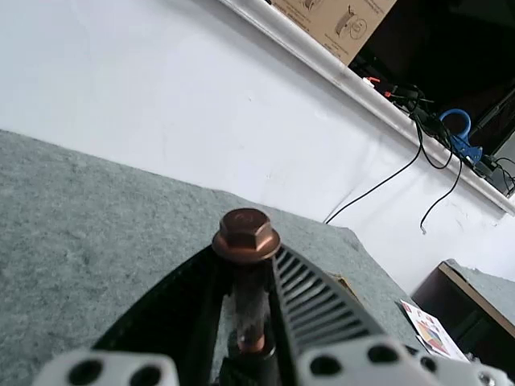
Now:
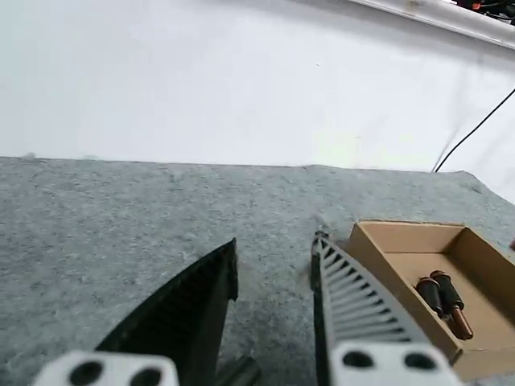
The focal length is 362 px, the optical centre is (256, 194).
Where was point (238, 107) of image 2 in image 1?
[164, 115]
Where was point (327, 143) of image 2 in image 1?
[241, 174]
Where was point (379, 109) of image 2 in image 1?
[292, 156]
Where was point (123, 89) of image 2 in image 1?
[44, 60]
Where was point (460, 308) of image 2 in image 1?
hidden
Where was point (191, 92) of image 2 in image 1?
[118, 86]
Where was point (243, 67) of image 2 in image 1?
[179, 79]
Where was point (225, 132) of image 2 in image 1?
[144, 136]
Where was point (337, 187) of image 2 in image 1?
hidden
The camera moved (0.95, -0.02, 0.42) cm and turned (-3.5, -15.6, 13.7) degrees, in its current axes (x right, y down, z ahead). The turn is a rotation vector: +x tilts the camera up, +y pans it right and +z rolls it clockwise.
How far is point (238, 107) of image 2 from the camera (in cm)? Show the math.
Same point in image 1: (164, 115)
Lens distortion: small
With the camera's turn undone = (164, 115) rotated by (3.5, 15.6, -13.7) degrees = (245, 107)
Shift in x = 245 - 238 = 7 px, too small to triangulate
Depth: about 46.9 cm
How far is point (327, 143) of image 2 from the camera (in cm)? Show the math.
Same point in image 1: (241, 174)
Lens distortion: small
With the camera's turn undone = (241, 174) rotated by (3.5, 15.6, -13.7) degrees = (333, 143)
Shift in x = 333 - 327 = 6 px, too small to triangulate
Depth: about 55.8 cm
